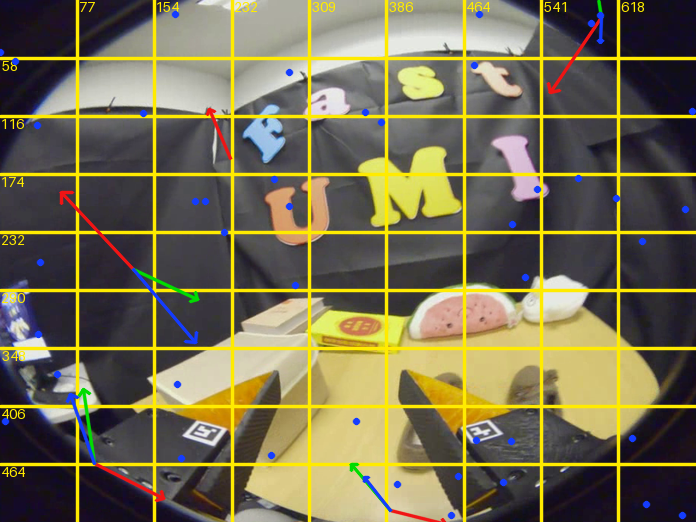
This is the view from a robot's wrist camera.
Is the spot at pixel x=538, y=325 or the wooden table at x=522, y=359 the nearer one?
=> The wooden table at x=522, y=359.
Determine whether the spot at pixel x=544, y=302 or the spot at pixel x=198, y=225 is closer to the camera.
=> The spot at pixel x=544, y=302.
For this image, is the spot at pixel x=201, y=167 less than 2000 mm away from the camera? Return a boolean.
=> True
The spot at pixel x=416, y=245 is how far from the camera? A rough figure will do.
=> 929 mm.
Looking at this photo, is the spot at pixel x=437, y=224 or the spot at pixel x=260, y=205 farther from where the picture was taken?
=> The spot at pixel x=260, y=205.
